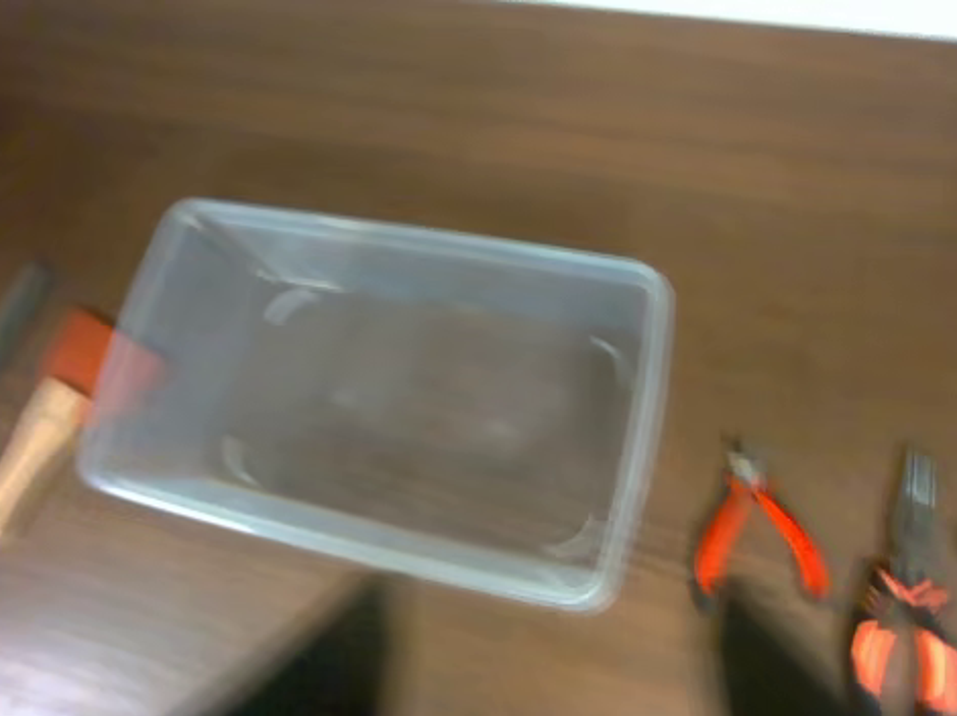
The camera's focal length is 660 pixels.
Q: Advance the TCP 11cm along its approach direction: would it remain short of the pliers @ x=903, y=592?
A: Yes
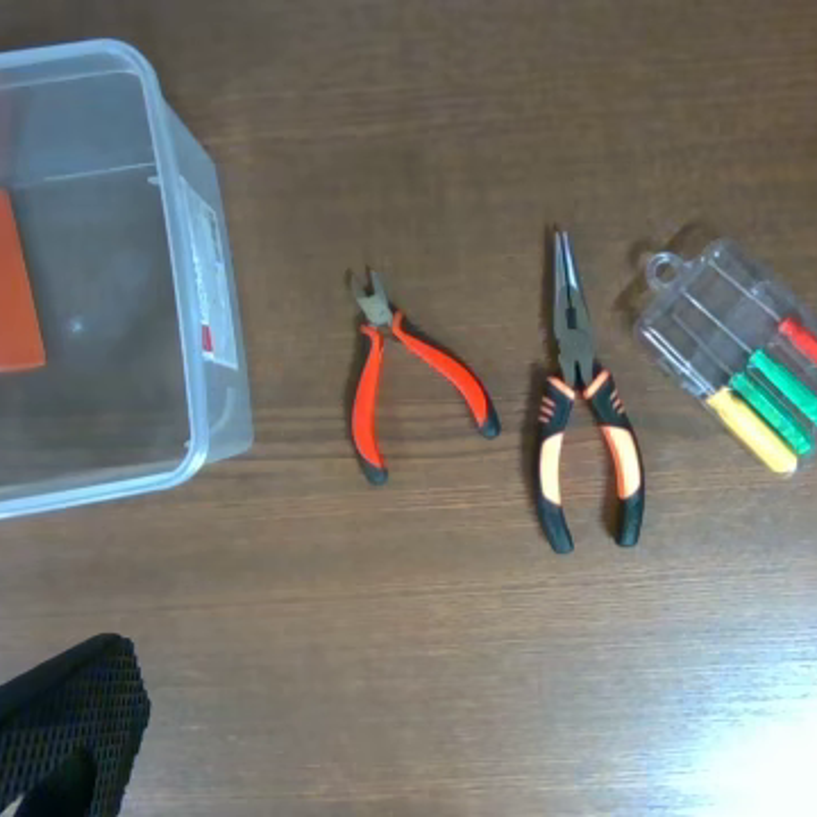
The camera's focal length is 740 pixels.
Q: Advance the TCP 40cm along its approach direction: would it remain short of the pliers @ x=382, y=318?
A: No
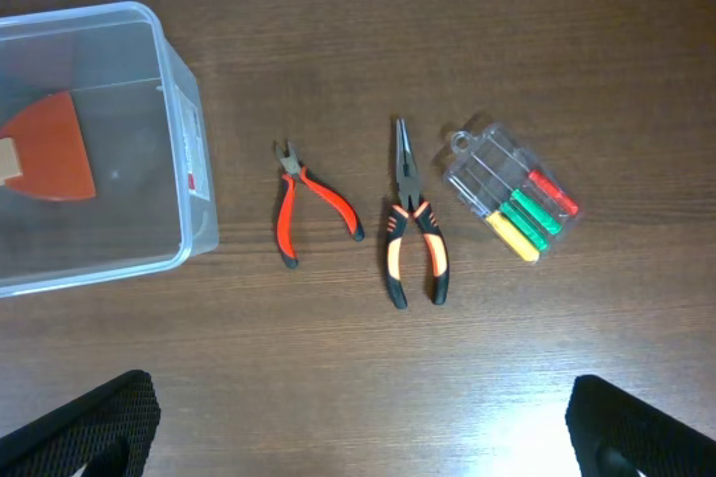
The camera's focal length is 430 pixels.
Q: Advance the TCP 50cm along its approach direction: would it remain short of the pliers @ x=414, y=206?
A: No
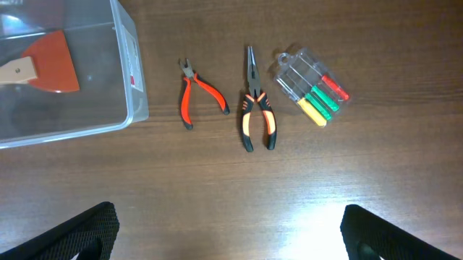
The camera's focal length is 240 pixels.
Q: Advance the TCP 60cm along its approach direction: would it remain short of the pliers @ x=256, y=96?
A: No
